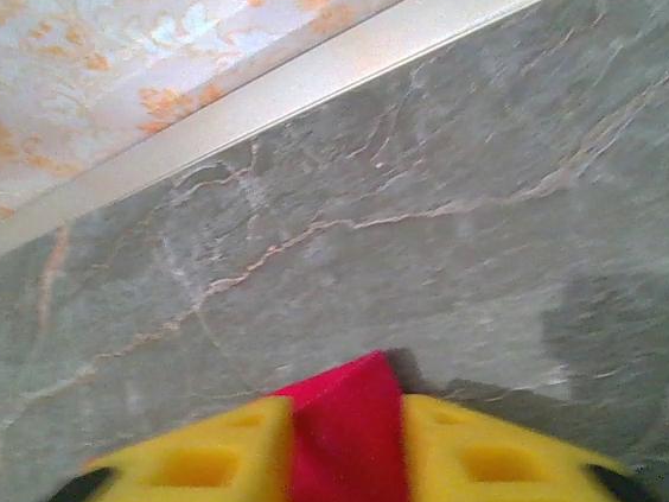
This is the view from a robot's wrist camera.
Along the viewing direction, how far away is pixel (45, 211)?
19.2 centimeters
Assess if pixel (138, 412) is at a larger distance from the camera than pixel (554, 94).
yes
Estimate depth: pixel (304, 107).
13.3 centimeters
